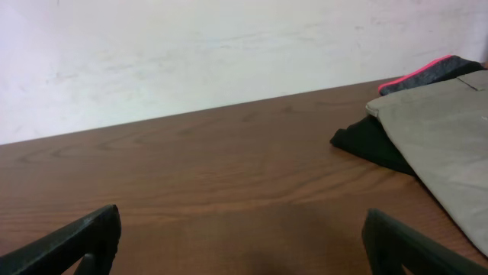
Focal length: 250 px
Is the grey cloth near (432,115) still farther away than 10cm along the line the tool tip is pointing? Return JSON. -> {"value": true}
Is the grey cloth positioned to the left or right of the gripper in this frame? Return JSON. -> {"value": "right"}
